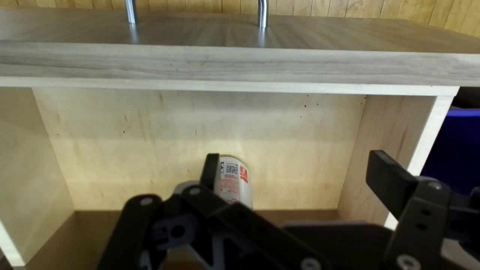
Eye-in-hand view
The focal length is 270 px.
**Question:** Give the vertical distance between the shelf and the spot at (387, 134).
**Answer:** 0.050 metres

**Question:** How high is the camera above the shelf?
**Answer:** 0.264 metres

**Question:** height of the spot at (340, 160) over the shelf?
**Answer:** 0.000 metres

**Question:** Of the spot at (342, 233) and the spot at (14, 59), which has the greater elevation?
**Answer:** the spot at (342, 233)

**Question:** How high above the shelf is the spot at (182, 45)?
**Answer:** 0.106 metres

